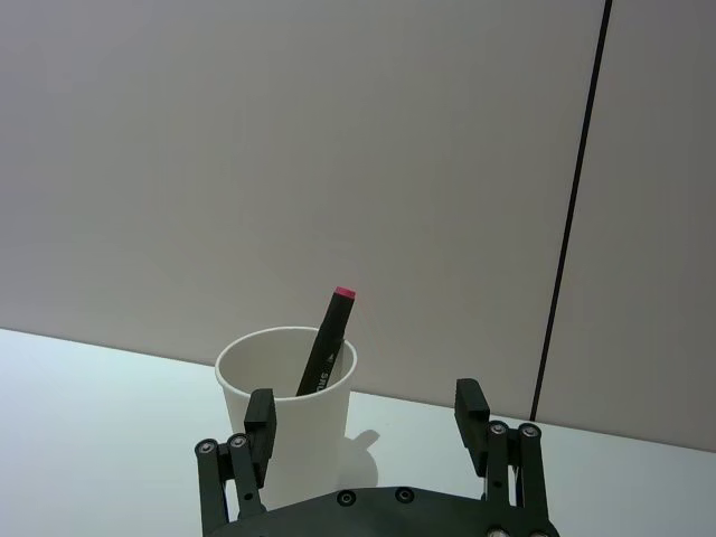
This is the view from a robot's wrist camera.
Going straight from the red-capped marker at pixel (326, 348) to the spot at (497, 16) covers 25.5 cm.
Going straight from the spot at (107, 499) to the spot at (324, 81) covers 36.0 cm.
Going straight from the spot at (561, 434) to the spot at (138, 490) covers 34.6 cm.
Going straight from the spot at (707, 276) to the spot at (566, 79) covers 17.5 cm.
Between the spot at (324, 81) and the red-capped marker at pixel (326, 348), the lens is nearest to the red-capped marker at pixel (326, 348).
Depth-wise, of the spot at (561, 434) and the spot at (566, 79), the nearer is the spot at (566, 79).
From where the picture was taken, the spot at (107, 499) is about 32.8 cm away.
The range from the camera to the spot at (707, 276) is 31.5 cm.
